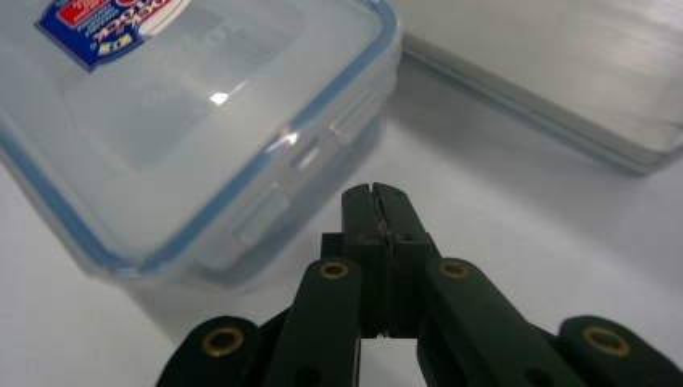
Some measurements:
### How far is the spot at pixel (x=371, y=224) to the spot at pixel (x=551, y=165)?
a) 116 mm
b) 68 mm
a) 116 mm

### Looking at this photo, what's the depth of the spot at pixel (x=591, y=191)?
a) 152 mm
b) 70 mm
a) 152 mm

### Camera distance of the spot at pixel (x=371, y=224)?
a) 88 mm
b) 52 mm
a) 88 mm

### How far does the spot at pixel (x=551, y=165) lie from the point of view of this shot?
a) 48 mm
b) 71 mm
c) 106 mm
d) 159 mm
d) 159 mm

